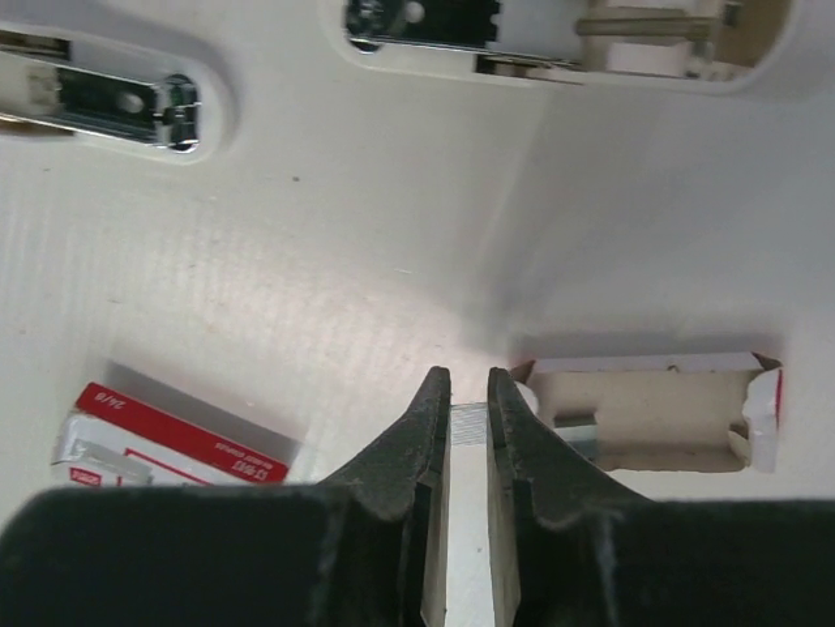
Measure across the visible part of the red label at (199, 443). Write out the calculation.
Actual span ≈ 6.6 cm
Opposite edges: (82, 394), (282, 479)
Span in pixels = √((282 - 82)² + (479 - 394)²) = 217 px
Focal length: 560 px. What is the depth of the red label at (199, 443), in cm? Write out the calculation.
Distance = focal length · actual span / span in pixels = 560 · 6.6 / 217 = 17.0 cm
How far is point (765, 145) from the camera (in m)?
0.145
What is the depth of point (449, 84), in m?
0.143
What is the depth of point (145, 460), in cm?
17.4
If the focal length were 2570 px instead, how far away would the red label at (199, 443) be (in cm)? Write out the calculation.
Distance = focal length · actual span / span in pixels = 2570 · 6.6 / 217 = 78.2 cm
